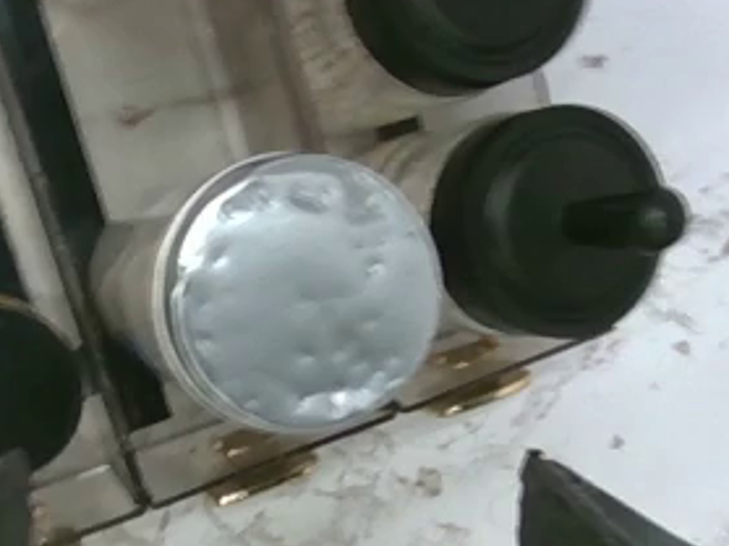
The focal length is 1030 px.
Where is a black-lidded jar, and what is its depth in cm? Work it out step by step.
Position in the image: (555, 215)
Edge pixels: (495, 120), (598, 334)
Apparent span = √((598 − 495)² + (334 − 120)²) = 237 px
Physical span ≈ 6.3 cm
Depth = focal length × physical span ÷ apparent span = 1030 × 6.3 ÷ 237 = 27.4 cm
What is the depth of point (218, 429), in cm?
35.9
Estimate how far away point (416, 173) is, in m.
0.290
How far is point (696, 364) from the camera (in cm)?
41.7
